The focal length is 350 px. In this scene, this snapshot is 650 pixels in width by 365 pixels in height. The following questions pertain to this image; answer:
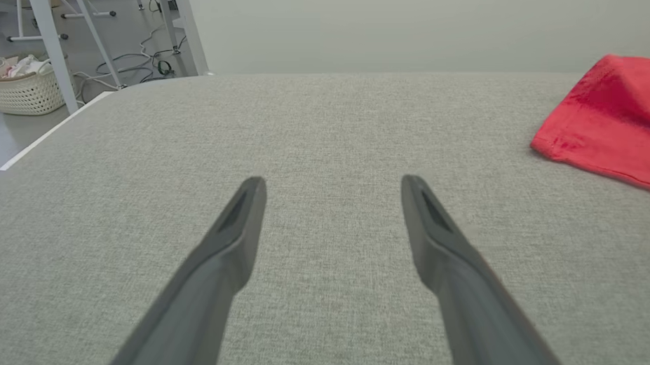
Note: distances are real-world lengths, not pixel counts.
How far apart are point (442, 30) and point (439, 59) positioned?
0.054m

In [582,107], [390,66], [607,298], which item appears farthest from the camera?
[390,66]

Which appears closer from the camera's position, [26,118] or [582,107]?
[582,107]

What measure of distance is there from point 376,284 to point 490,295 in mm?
131

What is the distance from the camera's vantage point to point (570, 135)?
10.38 inches

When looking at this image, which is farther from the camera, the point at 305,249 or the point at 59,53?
the point at 59,53

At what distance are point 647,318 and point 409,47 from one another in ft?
1.779

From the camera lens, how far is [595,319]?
0.566ft

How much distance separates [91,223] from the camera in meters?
0.244

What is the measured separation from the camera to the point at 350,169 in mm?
263

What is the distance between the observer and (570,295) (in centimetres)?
18.2

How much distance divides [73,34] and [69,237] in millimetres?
2203

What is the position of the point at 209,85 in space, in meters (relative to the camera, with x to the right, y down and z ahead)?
(-0.145, -0.121, 0.417)

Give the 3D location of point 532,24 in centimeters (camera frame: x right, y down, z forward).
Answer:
(34.2, -26.0, 54.6)

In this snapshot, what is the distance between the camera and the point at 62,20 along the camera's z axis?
207.0 centimetres

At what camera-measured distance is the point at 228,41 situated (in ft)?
2.201

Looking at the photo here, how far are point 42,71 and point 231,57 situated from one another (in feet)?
2.756

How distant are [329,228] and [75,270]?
0.541 feet

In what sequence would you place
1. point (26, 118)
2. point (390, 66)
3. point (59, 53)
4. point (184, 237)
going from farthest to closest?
1. point (26, 118)
2. point (59, 53)
3. point (390, 66)
4. point (184, 237)

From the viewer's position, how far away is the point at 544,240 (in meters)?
0.206

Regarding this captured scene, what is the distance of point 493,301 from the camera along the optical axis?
0.067 metres

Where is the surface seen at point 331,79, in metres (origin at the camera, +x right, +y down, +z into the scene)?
(0.007, -0.124, 0.405)

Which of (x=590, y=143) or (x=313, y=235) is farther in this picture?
(x=590, y=143)
